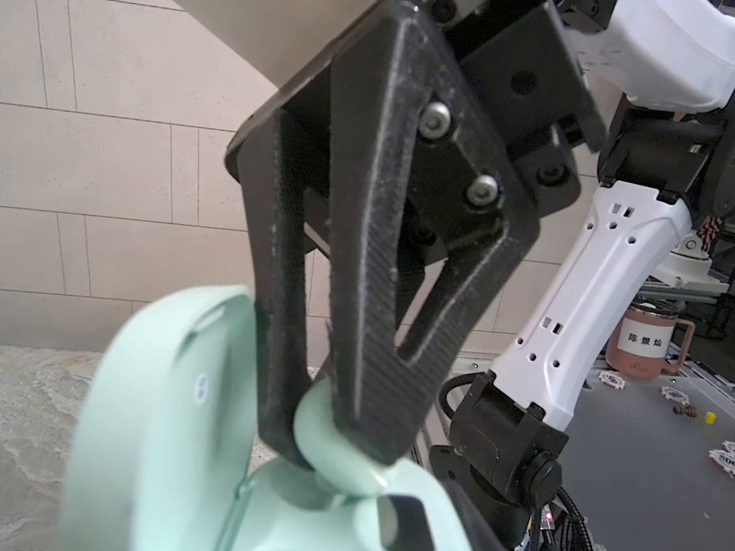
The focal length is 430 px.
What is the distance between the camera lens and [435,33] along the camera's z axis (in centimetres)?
9.8

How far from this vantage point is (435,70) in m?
0.10

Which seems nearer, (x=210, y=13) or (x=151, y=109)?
(x=210, y=13)

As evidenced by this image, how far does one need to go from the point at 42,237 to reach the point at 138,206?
0.15 meters

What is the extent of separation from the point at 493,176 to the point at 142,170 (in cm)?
59.8

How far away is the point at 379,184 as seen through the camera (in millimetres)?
84

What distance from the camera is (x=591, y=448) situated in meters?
0.58

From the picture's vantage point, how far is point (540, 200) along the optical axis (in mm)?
129

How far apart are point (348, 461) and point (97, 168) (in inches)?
25.55

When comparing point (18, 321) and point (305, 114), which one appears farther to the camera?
point (18, 321)

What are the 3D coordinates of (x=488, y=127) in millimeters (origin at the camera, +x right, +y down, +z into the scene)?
(32, -37, 114)

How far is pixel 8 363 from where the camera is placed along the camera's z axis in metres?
0.57

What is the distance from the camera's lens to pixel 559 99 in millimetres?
115

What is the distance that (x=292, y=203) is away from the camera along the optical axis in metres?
0.11

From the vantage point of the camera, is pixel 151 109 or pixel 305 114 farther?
pixel 151 109

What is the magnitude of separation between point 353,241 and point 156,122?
59.0 cm

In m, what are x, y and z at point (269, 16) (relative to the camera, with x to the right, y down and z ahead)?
(-0.027, -0.066, 0.113)

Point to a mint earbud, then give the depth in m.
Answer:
[339,459], 0.073 m
